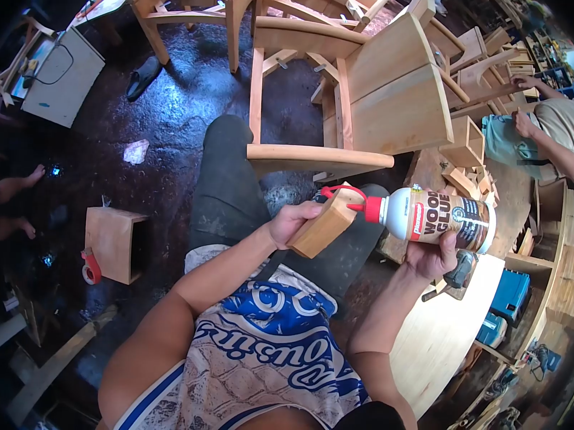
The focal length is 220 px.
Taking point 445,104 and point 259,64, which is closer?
point 445,104

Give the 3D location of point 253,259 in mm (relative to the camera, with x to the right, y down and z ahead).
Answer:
(-59, 78, 384)

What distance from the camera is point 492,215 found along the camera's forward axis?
7.08 inches

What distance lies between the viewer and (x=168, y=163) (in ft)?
3.186

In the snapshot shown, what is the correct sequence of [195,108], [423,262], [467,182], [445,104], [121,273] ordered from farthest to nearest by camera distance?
[195,108] > [121,273] > [467,182] > [445,104] > [423,262]

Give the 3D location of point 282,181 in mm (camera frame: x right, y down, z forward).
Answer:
(-23, -166, 1072)

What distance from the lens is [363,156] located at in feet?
1.643

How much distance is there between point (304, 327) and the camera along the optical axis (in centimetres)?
34.9

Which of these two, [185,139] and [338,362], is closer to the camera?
[338,362]

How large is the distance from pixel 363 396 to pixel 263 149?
1.625 ft

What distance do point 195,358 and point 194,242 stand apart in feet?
1.046

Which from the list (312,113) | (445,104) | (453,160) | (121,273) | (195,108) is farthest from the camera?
(312,113)

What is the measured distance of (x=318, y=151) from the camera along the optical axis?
19.35 inches

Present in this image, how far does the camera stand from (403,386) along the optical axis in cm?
110.9

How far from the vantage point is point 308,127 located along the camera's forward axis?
1076 millimetres

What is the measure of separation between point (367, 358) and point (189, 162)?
41.64 inches

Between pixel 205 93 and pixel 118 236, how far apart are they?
0.839m

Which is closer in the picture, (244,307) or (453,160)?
(244,307)

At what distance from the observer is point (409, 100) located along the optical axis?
0.429m

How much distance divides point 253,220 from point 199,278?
0.193 m

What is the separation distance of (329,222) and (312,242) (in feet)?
0.146

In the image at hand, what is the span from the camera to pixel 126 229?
0.772 m

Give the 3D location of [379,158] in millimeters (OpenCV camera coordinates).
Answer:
(234, -144, 512)
